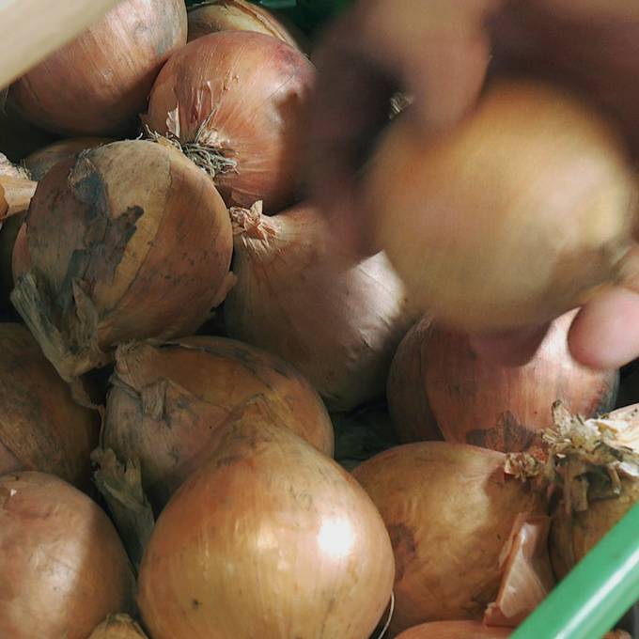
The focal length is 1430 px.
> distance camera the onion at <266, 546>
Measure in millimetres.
The depth is 421 mm.
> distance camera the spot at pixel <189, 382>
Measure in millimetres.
The depth is 498 mm.
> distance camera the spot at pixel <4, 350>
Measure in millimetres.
The depth is 525 mm.
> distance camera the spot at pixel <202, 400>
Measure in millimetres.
The depth is 491 mm.
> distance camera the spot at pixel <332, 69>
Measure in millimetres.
The depth is 432 mm.
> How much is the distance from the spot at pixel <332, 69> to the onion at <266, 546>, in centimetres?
Just about 14 cm.
